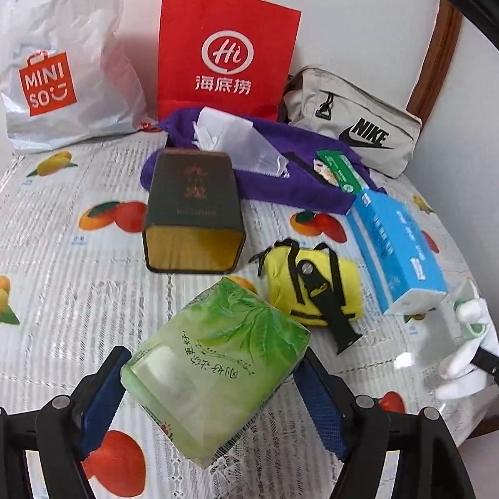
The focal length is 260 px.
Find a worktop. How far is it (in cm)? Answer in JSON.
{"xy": [50, 327], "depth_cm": 18.6}
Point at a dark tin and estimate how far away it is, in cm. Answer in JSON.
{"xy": [194, 214], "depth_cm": 19.0}
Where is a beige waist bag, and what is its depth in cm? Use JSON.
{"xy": [354, 123], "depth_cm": 38.0}
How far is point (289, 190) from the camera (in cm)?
29.3
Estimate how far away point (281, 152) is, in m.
0.391
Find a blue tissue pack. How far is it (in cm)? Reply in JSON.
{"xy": [398, 248], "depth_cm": 22.1}
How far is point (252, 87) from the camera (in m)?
0.348
